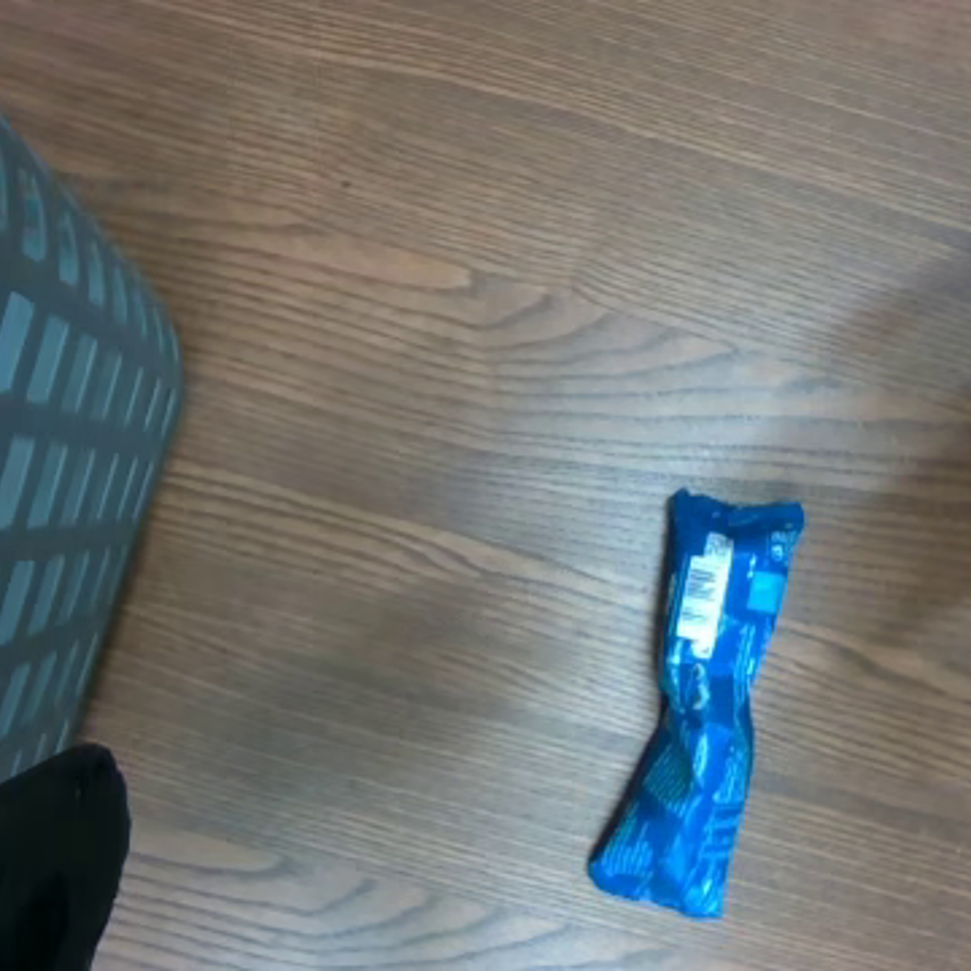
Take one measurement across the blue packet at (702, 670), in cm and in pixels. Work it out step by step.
True size ≈ 18.0 cm
Endpoints: (652, 902), (737, 509)
Apparent size = √((737 − 652)² + (902 − 509)²) = 402 px
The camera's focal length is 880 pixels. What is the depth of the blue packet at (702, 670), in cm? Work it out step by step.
Distance from the camera = focal length × true size / apparent size = 880 × 18.0 / 402 = 39.4 cm
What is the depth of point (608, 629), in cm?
41.3
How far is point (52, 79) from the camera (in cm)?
40.5
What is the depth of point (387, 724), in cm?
40.3
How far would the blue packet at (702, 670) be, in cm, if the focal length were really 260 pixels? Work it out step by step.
Distance from the camera = focal length × true size / apparent size = 260 × 18.0 / 402 = 11.6 cm
